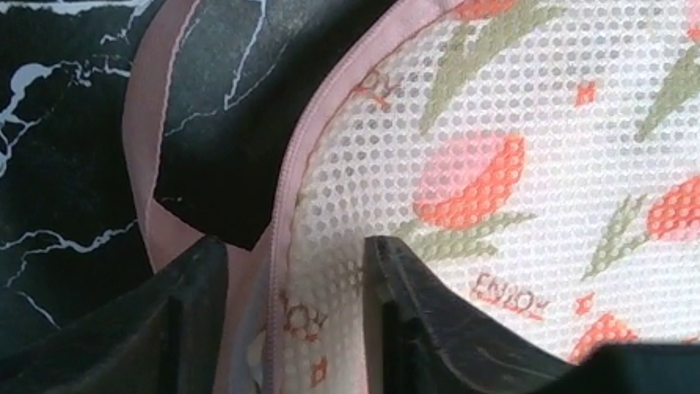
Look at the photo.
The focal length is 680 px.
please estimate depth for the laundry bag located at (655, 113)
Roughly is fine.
0.16 m
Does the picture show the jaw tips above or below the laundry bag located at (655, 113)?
below
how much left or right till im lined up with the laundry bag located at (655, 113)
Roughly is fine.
right 0.09 m
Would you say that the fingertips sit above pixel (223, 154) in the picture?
no
